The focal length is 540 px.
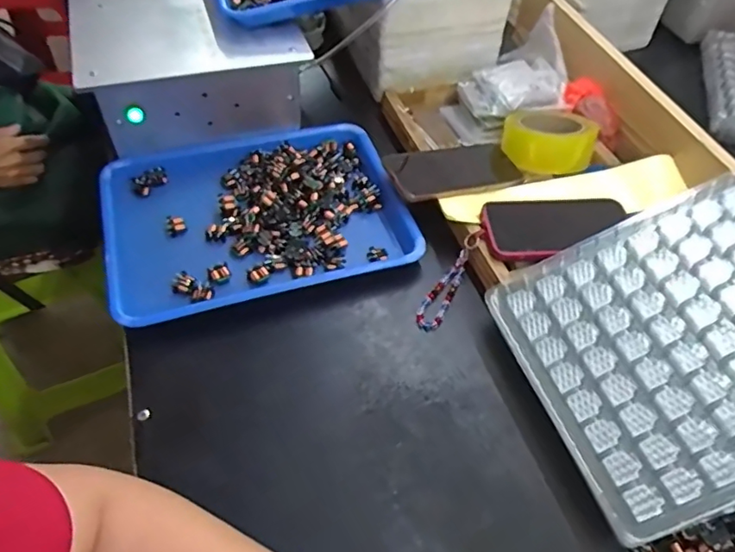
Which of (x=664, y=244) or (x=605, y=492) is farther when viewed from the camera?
(x=664, y=244)

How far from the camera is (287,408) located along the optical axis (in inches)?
20.04

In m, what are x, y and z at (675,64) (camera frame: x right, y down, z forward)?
(0.530, -0.365, 0.932)

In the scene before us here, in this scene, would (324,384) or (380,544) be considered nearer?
(380,544)

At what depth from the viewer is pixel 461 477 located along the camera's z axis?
1.554ft

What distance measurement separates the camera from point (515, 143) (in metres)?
0.695

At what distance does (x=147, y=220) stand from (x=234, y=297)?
0.160 metres

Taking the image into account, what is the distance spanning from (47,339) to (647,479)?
4.512 feet

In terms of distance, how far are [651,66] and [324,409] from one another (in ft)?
2.790

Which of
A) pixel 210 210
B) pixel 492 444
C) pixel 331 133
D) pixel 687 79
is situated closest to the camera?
pixel 492 444

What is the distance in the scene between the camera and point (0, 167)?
2.394 feet

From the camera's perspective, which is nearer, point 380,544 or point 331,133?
point 380,544

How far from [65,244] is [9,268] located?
9.6 centimetres

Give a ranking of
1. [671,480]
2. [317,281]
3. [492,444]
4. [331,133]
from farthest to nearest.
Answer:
[331,133] > [317,281] > [492,444] > [671,480]

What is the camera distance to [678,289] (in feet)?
1.600

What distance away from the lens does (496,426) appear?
0.505 meters

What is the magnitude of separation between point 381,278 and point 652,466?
309 millimetres

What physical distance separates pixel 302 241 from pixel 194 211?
0.453ft

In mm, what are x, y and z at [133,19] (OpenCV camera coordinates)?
(-300, -329, 692)

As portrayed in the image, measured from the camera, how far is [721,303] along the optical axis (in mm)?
470

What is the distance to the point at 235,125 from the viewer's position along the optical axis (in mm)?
681

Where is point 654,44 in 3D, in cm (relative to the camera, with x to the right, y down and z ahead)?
(49.4, -39.9, 93.2)

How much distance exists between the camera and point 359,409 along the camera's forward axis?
0.509m
